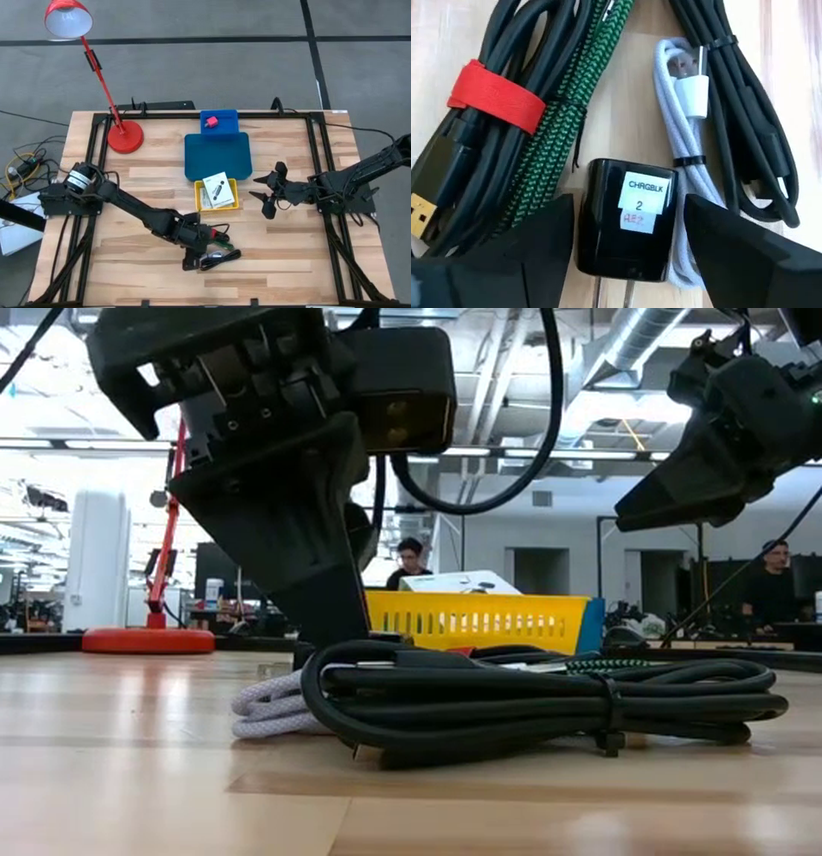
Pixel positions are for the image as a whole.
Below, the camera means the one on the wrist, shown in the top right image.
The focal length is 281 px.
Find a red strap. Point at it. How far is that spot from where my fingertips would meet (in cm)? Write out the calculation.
Where the fingertips would meet: at (632, 206), depth ≈ 11.0 cm
Red strap: at (495, 95), depth ≈ 9.5 cm
Ahead = object depth − fingertip depth = 9.5 − 11.0 = -1.5 cm
Right of the fingertips ≈ -4.7 cm
Down from the fingertips ≈ -4.0 cm
Total distance = √(ahead² + right² + down²) = √((-1.5)² + (-4.7)² + (-4.0)²) = 6.4 cm
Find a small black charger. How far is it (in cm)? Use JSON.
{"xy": [625, 220], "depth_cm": 9.1}
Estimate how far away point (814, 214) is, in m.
0.14
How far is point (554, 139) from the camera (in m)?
0.10
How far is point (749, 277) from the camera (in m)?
0.07
